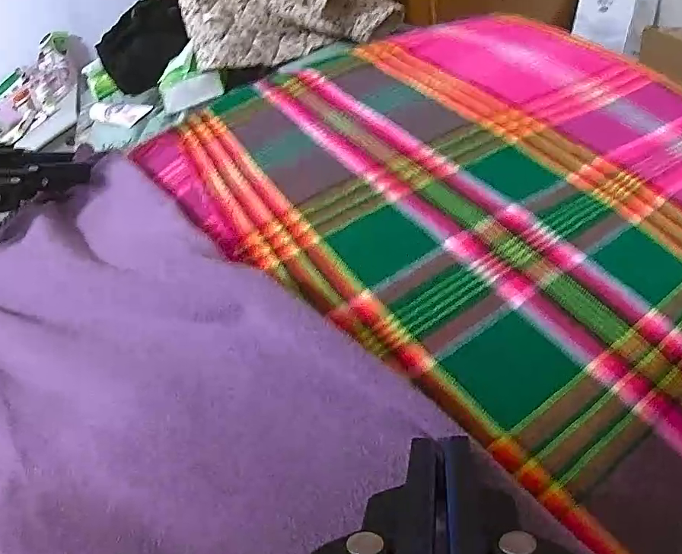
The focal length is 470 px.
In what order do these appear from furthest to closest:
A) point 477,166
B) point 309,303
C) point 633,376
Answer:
point 477,166, point 309,303, point 633,376

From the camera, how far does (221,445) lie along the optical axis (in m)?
0.14

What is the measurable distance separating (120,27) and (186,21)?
8.20 inches

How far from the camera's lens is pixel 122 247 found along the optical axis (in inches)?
8.87

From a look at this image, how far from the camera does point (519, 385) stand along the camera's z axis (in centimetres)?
14.1

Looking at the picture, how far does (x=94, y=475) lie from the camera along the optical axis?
0.14 m

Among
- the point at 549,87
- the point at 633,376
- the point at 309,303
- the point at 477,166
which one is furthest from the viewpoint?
the point at 549,87

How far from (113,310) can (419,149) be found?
0.17 metres

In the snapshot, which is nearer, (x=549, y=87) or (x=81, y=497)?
(x=81, y=497)

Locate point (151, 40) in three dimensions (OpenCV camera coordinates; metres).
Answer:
(-0.353, -0.418, 0.707)

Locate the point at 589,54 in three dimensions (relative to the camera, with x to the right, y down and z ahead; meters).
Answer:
(0.177, -0.177, 0.291)

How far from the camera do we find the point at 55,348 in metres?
0.18

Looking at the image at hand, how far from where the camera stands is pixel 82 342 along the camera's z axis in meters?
0.18

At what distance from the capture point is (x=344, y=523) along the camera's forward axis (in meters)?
0.12

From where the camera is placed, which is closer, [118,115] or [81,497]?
[81,497]

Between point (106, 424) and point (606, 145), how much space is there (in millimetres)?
268

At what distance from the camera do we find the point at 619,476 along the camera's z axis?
112mm

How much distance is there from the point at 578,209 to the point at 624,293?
0.162 feet

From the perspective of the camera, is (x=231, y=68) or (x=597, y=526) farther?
(x=231, y=68)

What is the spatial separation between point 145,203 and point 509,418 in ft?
0.70

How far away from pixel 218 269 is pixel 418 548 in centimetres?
14.2

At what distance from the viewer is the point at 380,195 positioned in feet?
0.71

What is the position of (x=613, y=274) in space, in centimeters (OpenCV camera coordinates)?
(10.6, -0.3, 16.1)
